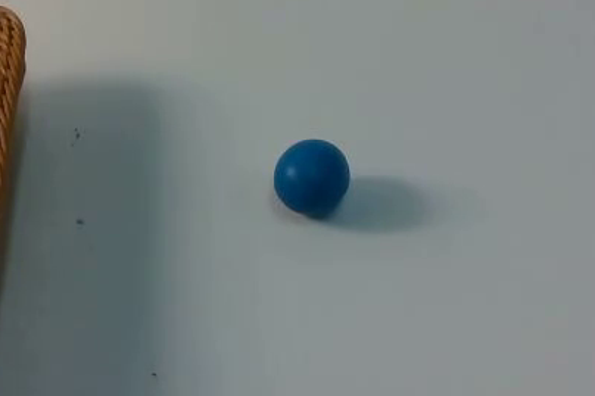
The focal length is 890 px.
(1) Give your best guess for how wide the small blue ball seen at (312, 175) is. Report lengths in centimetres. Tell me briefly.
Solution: 4.2 cm or so.
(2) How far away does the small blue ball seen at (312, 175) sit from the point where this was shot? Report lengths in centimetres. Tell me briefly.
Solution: Maybe 48.5 cm.
